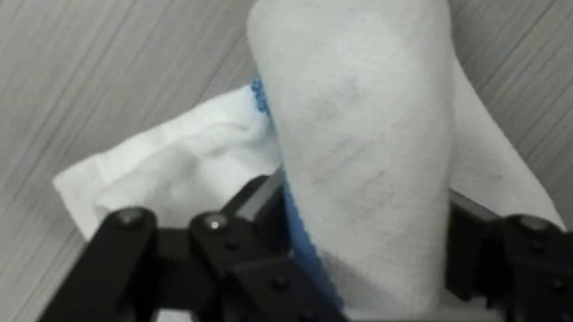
Next, the distance between the cloth at pixel (353,51) and point (324,134). Round it. Answer: 2 cm
Looking at this photo, what's the depth of the cloth at pixel (353,51)? Round it. Answer: 12 cm
From where the camera is, is point (338,193) the more distant one compared to point (471,71)? Answer: nope
Which one is deeper in the image, point (473,243) or point (72,157)? Answer: point (72,157)
